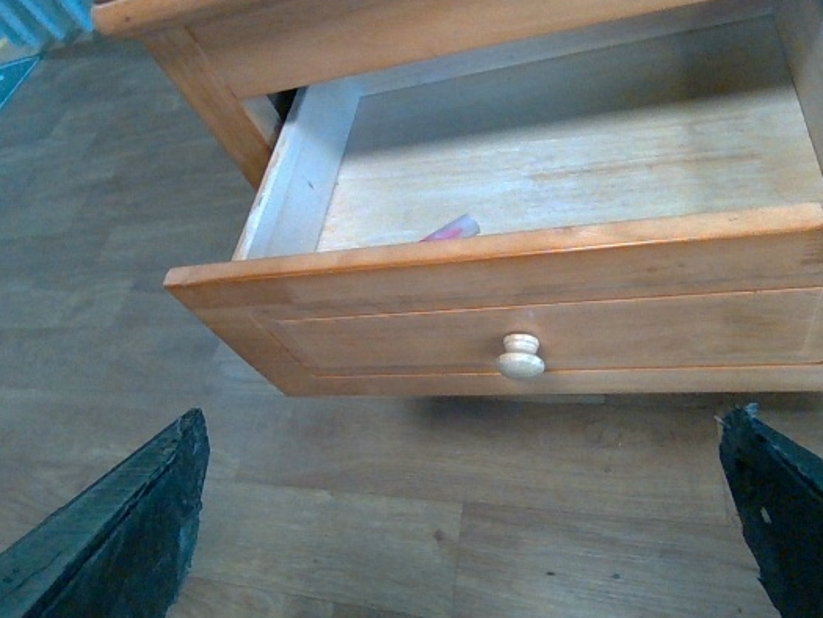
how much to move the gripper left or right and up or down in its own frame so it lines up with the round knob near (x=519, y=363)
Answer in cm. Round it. right 5 cm; down 12 cm
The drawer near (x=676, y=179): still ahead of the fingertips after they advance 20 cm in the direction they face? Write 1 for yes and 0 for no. 1
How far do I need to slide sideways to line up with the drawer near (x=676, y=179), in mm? right 166 mm
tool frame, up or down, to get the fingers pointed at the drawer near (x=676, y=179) down
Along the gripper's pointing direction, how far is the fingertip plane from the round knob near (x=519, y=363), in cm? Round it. 18 cm
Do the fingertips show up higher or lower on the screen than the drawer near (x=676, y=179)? lower
